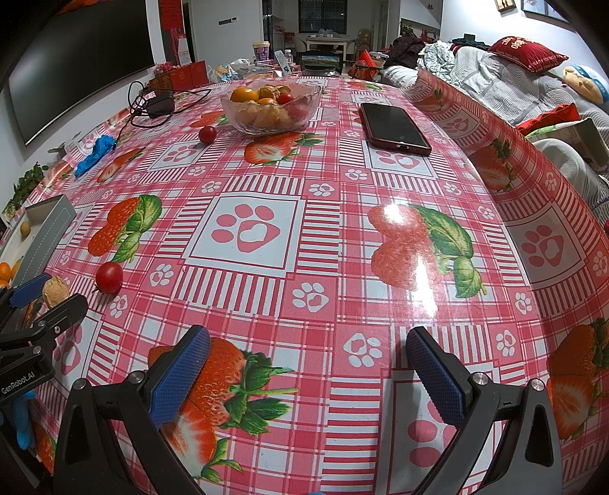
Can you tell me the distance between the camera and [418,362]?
92 millimetres

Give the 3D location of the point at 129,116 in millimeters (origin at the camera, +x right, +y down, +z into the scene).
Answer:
(-478, -388, 404)

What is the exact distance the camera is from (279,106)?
0.209 m

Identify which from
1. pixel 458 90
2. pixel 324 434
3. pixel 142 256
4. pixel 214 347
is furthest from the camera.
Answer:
pixel 458 90

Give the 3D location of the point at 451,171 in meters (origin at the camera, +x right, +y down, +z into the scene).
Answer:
(0.156, -0.096, 0.206)

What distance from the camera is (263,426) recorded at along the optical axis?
8.6 cm

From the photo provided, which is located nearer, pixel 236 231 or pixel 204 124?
pixel 236 231

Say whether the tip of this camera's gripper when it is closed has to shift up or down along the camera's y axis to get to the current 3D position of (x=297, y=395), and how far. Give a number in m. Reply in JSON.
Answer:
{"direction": "down", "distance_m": 0.026}

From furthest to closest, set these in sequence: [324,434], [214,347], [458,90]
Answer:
[458,90], [214,347], [324,434]

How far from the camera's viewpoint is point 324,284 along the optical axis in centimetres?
13.0

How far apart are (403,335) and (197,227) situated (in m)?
0.151

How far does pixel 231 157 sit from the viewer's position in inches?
8.54

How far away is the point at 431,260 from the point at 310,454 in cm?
13.2

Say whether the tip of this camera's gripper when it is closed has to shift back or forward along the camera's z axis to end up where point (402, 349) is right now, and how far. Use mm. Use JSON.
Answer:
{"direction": "back", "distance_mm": 22}

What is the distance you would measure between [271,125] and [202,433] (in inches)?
10.81

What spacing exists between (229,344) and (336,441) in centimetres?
7.0

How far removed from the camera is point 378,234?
15.2 centimetres

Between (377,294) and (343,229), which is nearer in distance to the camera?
(377,294)

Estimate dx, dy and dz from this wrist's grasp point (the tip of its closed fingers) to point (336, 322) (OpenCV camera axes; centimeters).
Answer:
(1.4, -0.5, -1.2)

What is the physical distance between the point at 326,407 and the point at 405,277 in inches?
3.39

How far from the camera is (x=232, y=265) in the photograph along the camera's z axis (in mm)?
137

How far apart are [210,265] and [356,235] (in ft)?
0.313

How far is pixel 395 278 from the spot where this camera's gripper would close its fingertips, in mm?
57

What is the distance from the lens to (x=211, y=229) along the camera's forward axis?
155 mm

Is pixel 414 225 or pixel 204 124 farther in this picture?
pixel 204 124

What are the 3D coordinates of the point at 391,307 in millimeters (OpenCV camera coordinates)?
(47, 26, 121)

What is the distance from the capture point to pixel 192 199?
176 millimetres
